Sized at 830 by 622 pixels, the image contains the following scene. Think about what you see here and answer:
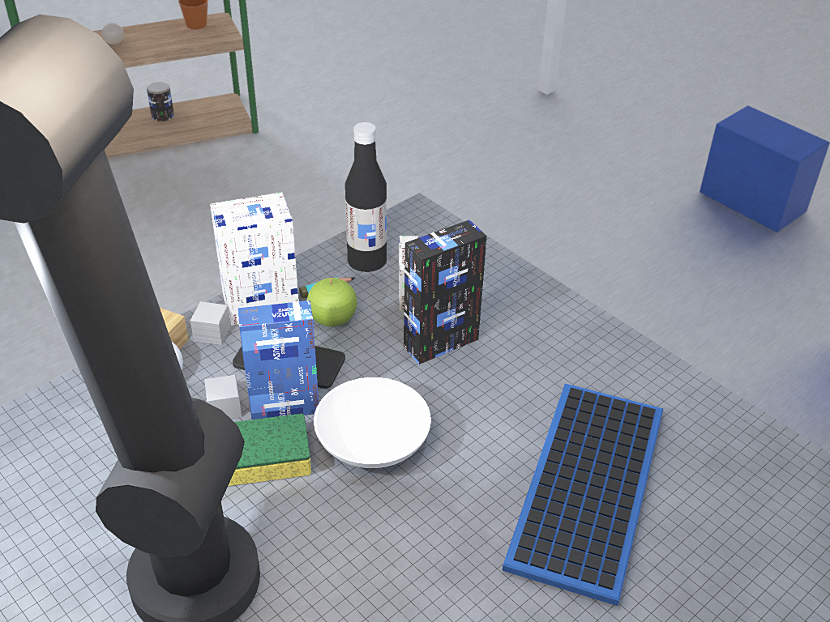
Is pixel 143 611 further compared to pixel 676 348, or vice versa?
pixel 676 348

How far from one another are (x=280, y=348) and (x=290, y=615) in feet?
1.020

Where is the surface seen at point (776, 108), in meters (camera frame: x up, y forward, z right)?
(0.702, 3.459, 1.249)

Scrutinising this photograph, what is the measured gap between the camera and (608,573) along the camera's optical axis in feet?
3.601

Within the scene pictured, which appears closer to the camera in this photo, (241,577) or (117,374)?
(117,374)

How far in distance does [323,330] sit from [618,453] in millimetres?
445

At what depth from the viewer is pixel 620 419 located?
126.6 centimetres

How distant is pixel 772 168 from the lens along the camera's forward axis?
9.271 feet

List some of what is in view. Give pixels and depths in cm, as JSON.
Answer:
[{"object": "box", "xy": [280, 359], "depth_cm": 121.2}]

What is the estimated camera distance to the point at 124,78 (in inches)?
29.46

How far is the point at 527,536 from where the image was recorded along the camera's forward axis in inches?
44.45

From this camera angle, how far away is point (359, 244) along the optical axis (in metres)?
1.474

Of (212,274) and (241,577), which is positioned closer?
(241,577)

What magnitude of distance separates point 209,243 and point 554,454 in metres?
1.813

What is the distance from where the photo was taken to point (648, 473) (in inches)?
47.50

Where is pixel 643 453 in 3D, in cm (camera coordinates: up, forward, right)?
(-17.4, 122.5, 27.9)

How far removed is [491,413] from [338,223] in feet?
5.553

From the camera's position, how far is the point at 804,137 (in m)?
2.845
